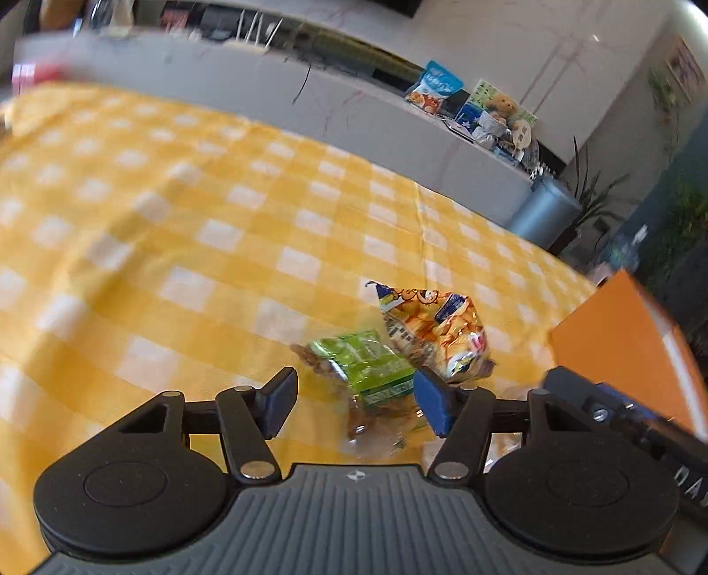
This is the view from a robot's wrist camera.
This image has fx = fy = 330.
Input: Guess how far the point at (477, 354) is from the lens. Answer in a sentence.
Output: The point at (477, 354) appears at a camera distance of 17 centimetres.
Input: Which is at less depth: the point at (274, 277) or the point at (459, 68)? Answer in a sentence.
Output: When the point at (274, 277) and the point at (459, 68) are compared by distance to the camera, the closer is the point at (274, 277).
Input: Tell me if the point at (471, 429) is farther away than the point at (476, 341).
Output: Nope.
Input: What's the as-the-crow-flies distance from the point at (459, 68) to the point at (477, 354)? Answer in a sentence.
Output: From the point at (459, 68) to the point at (477, 354) it is 156 centimetres.
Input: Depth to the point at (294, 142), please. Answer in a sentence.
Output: The point at (294, 142) is at a depth of 36 centimetres.
